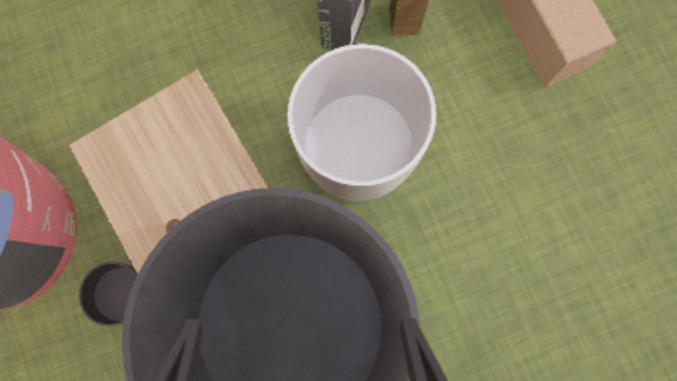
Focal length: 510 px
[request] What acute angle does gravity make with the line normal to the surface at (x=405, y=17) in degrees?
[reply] 90°.
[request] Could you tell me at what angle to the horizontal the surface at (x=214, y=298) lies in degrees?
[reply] 1°.
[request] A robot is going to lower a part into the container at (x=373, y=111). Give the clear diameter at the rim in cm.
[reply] 6.0 centimeters.
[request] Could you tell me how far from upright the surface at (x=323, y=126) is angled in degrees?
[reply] 89°.
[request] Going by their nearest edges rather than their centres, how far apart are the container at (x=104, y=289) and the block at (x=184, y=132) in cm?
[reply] 0.5 centimeters.
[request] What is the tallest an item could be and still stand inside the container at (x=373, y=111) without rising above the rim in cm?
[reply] 4.6 centimeters.
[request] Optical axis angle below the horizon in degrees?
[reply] 78°.
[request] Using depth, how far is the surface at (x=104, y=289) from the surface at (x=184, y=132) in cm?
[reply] 9.2 centimeters.
